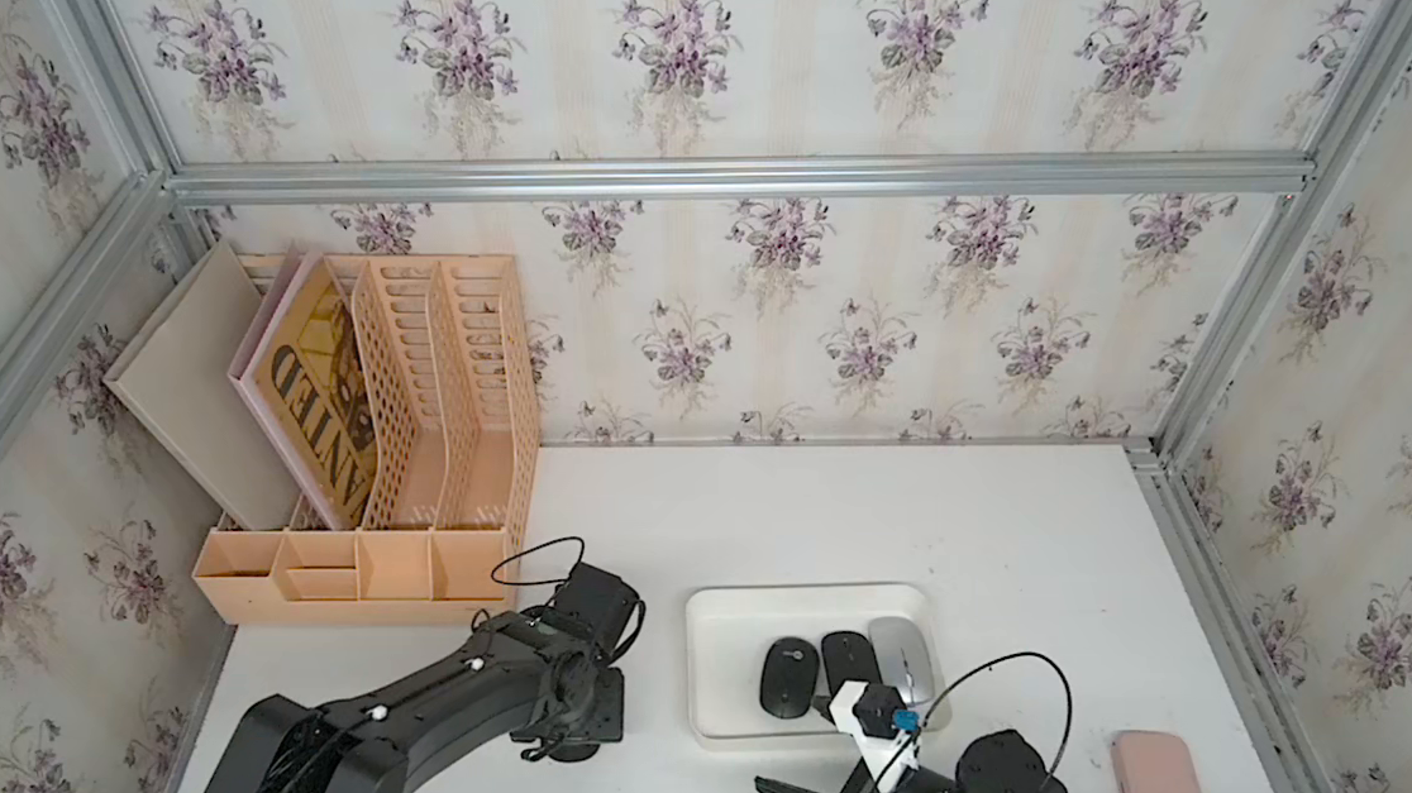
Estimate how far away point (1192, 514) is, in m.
1.23
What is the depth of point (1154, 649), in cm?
104.1
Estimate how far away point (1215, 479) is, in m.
1.20
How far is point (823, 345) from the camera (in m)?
1.17
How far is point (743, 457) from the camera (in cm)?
124.9
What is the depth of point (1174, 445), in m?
1.25
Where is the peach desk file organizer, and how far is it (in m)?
(358, 435), 1.066 m
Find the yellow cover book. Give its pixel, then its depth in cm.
(308, 377), 96.6 cm
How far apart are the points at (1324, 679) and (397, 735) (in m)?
0.97
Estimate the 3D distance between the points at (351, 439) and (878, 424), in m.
0.67
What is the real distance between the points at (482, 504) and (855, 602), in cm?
48.3
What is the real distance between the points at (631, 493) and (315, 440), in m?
0.38
